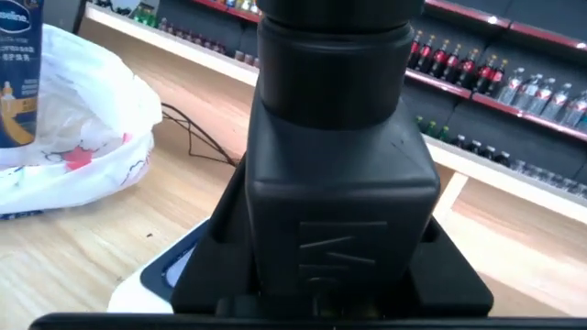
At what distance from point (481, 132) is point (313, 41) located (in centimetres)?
207.7

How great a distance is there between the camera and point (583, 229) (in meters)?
0.445

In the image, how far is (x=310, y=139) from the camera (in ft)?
0.207

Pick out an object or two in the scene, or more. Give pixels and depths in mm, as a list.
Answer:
- bottle (18, 78): 323 mm
- scanner (161, 274): 205 mm

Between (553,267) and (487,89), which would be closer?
(553,267)

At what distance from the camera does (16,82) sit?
32.3 centimetres

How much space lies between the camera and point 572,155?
166.5 cm

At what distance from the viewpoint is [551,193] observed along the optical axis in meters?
0.372

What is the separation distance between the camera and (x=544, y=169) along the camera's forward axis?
66.65 inches

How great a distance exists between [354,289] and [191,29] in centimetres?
237.3

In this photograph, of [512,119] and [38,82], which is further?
[512,119]

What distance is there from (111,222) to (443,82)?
1869mm

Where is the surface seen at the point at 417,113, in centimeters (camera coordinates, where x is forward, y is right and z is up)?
(186.5, 78.4, 33.2)

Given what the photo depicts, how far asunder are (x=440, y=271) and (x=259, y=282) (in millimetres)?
44

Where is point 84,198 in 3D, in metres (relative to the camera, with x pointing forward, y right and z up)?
(0.309, -0.215, -0.033)

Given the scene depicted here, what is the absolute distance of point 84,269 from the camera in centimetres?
26.2

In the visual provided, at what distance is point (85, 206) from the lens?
331mm

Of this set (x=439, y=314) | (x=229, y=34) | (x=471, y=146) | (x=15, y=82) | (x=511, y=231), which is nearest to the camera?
(x=439, y=314)
